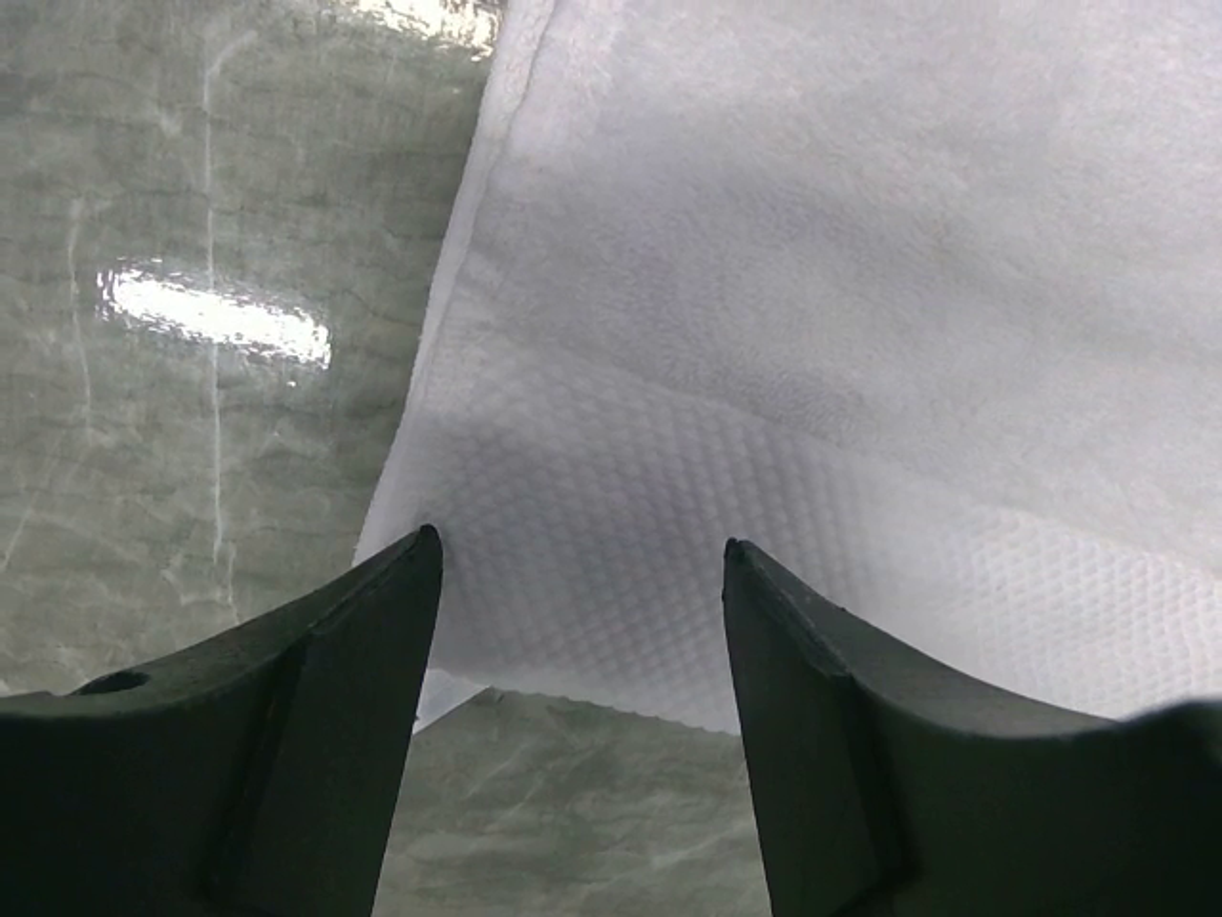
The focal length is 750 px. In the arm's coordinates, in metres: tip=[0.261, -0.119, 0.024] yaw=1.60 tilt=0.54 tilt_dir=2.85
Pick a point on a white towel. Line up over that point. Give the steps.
White towel: at (842, 285)
Going straight down, the gripper lands at: (572, 531)
Gap right in the picture ≈ 0.052 m
Gap up in the picture ≈ 0.050 m
Picture right, in the arm's axes = (cos(yaw), sin(yaw)) = (cos(1.60), sin(1.60)) = (-0.029, 1.000)
Picture up, in the arm's axes = (-sin(yaw), cos(yaw)) = (-1.000, -0.029)
Move = gap right × picture right + gap up × picture up = 0.052 × (-0.029, 1.000) + 0.050 × (-1.000, -0.029) = (-0.052, 0.051) m
New position = tip + move = (0.261, -0.119) + (-0.052, 0.051) = (0.209, -0.068) m
Distance to move = √((-0.052)² + 0.051²) = 0.073 m
Lined up to begin with (within 0.02 m)? 0.073 ≥ 0.02, so no
